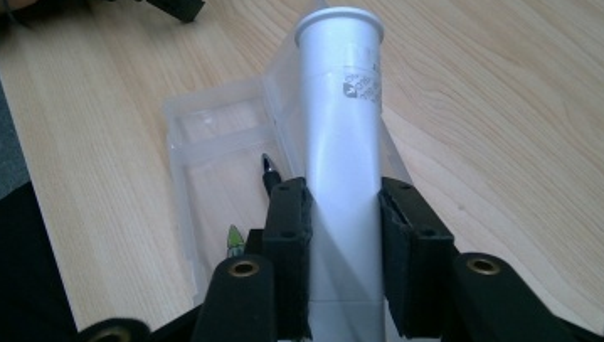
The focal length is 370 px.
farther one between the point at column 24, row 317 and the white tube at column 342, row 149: the point at column 24, row 317
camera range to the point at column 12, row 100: 0.286 meters
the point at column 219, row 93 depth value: 0.276 meters
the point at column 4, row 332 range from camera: 0.274 meters
